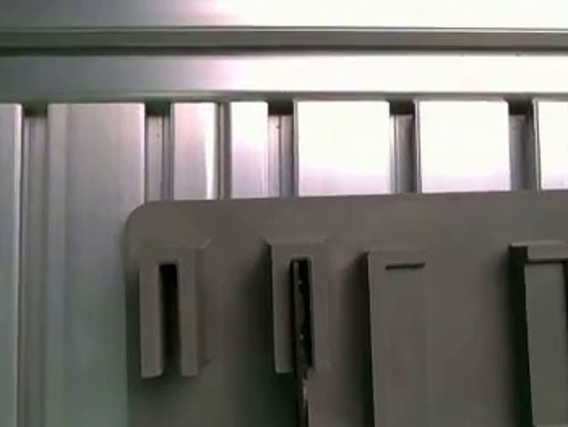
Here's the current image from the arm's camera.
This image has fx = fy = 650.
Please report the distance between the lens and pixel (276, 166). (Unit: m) about 0.208 meters
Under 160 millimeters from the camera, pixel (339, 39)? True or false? false
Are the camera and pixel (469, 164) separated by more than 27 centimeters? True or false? false
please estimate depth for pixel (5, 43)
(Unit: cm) about 20.6 centimeters
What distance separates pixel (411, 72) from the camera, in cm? about 21.0 centimeters
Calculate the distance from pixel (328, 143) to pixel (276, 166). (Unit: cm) about 1.8 centimeters
